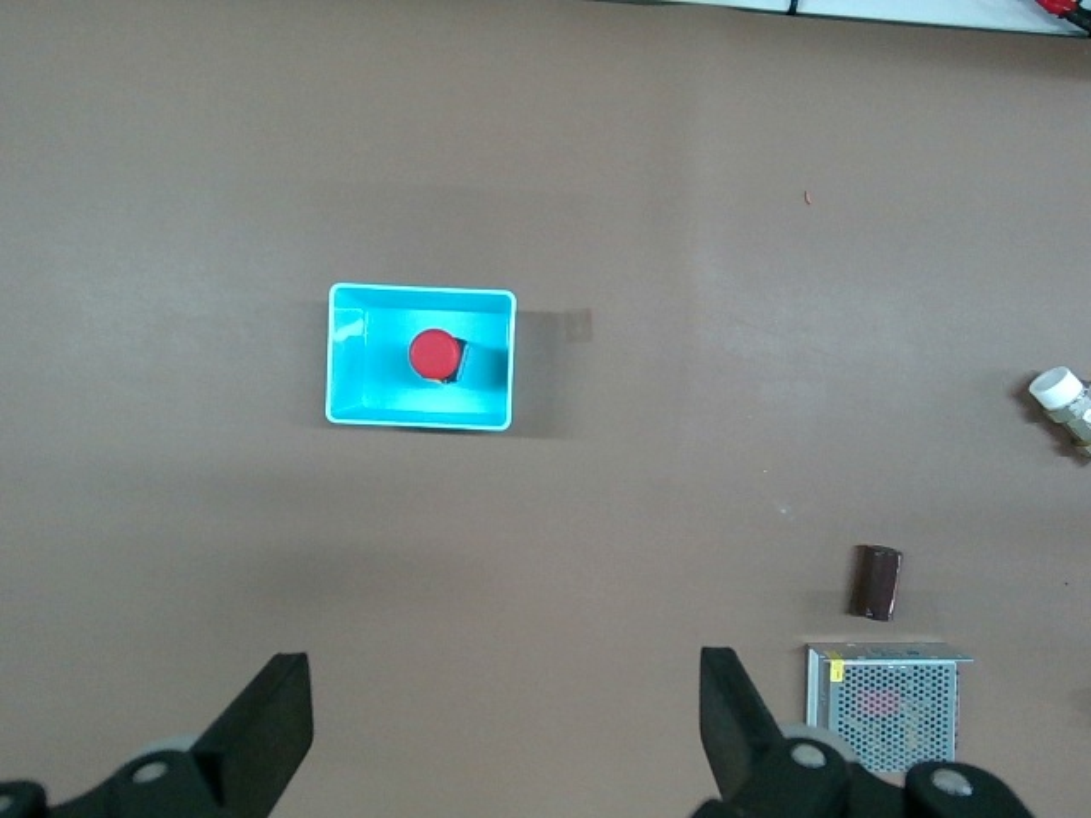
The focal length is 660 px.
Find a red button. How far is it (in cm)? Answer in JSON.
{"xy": [433, 350], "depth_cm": 49.3}
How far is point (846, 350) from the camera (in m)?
0.582
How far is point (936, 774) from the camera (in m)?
0.099
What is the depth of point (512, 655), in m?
0.589
